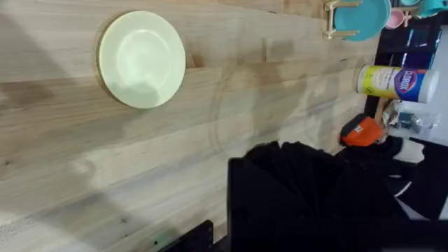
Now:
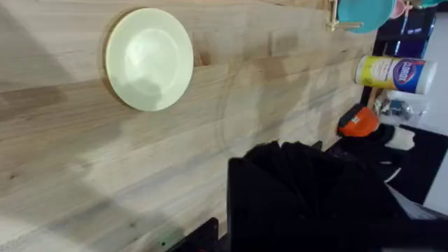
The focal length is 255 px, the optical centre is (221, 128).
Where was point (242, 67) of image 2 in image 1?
[236, 71]
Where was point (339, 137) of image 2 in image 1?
[343, 147]
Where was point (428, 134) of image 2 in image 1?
[437, 147]
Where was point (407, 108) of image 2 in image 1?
[417, 121]
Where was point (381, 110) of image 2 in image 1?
[390, 122]
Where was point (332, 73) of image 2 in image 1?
[331, 81]
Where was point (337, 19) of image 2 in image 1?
[333, 27]
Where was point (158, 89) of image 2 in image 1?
[149, 88]
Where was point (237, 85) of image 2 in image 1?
[231, 88]
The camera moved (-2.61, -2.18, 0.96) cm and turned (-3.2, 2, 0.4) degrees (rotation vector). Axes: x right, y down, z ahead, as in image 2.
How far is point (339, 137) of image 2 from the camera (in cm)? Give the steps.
Same point in image 1: (343, 147)
Lens distortion: small
With the camera's turn undone = (343, 147) rotated by (3.2, -2, -0.4) degrees = (332, 132)
Disparity in x = 332 − 339 = -7 px, too small to triangulate
Depth by eye ≈ 101.0 cm
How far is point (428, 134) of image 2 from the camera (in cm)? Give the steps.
Same point in image 1: (437, 147)
Lens distortion: small
With the camera's turn undone = (437, 147) rotated by (3.2, -2, -0.4) degrees = (422, 131)
Disparity in x = 422 − 428 = -6 px, too small to triangulate
Depth by eye ≈ 210.5 cm
